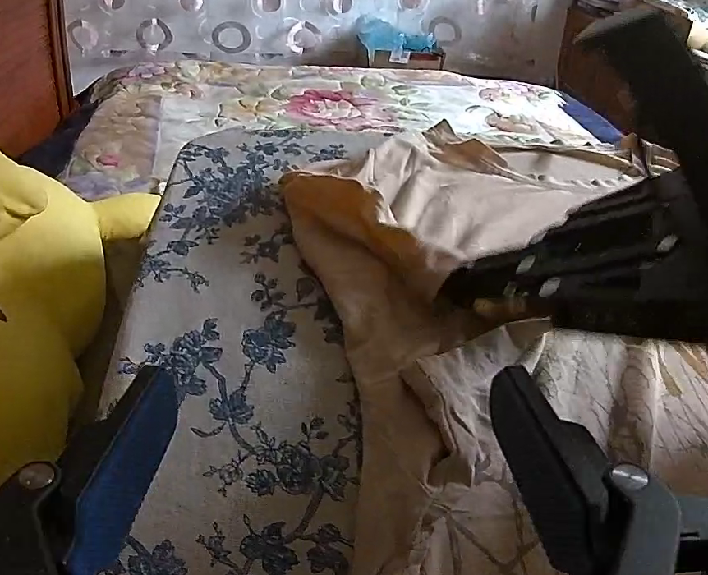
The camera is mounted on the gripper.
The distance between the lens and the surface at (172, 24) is 69.6 in.
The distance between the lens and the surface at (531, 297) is 7.7 in.
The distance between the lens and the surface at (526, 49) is 82.3 in.
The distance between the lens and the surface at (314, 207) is 11.7 in.
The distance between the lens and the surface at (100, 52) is 69.4 in.
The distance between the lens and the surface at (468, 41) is 80.0 in.
